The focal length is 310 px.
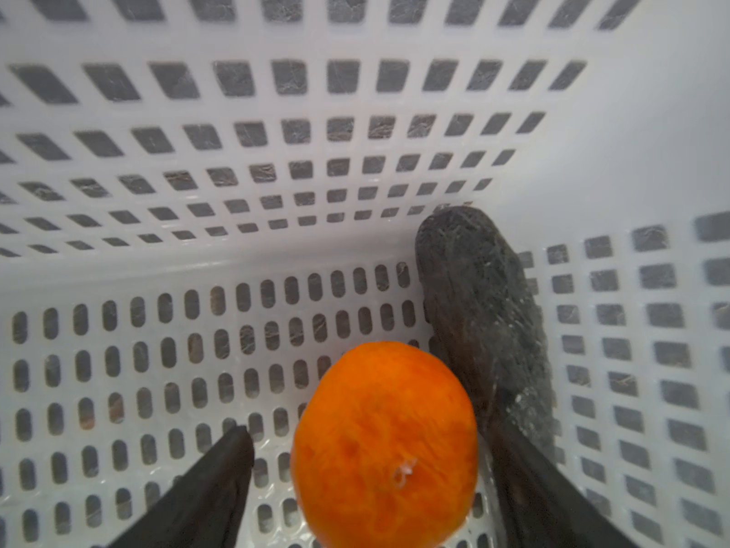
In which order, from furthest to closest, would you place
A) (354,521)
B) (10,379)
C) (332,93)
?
(10,379) → (354,521) → (332,93)

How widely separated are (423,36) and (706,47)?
5.7cm

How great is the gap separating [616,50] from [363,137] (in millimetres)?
55

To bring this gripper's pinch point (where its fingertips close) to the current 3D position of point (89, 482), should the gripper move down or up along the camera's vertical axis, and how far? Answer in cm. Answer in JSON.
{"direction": "down", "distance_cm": 1.8}

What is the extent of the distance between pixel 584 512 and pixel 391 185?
8.7 cm

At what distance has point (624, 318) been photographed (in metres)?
0.087

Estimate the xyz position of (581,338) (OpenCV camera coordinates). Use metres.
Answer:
(0.070, 0.019, 0.100)

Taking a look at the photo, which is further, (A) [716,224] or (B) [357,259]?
(B) [357,259]

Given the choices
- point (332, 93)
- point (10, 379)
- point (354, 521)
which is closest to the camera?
point (332, 93)

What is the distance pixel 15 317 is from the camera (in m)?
0.108

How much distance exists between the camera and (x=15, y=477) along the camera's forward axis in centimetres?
10.5

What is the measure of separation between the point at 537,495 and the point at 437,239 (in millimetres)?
70

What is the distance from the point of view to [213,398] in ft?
0.379

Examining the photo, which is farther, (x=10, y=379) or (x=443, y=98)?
(x=10, y=379)

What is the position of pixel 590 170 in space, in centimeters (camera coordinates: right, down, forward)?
(6.3, -2.7, 8.6)

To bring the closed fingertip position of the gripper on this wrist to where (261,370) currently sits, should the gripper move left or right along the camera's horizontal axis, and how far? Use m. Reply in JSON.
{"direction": "left", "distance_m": 0.039}

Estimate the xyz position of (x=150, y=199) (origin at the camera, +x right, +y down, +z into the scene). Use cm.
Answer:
(-5.8, -1.9, 8.3)

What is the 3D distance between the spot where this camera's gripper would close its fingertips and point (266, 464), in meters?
0.046

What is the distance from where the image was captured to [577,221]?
95 mm

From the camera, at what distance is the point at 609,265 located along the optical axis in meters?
0.088

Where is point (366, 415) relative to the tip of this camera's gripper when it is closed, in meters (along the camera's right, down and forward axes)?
(0.001, -0.012, -0.007)

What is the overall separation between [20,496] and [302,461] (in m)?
0.100

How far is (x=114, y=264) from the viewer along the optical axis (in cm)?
10.8

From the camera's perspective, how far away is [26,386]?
107 mm

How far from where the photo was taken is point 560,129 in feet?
0.268

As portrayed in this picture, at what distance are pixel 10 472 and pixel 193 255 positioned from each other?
8.9 cm

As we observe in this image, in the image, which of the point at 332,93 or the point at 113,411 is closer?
the point at 332,93
